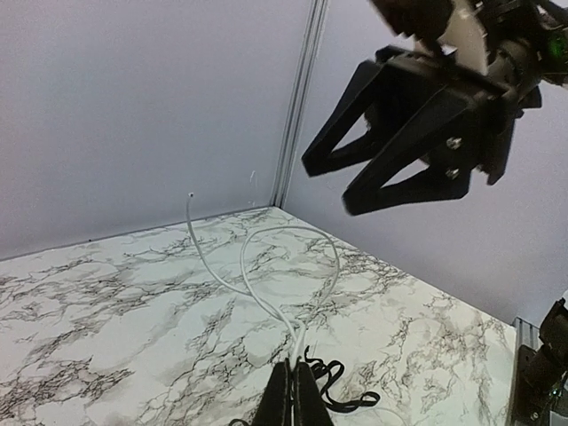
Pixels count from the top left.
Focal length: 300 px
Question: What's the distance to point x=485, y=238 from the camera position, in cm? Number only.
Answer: 55.1

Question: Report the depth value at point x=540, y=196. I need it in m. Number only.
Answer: 0.459

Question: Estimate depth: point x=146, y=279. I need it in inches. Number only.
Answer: 17.1

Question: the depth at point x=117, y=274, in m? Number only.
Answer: 0.424

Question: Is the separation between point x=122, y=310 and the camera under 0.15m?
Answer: Nope.

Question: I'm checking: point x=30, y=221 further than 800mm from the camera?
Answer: Nope.

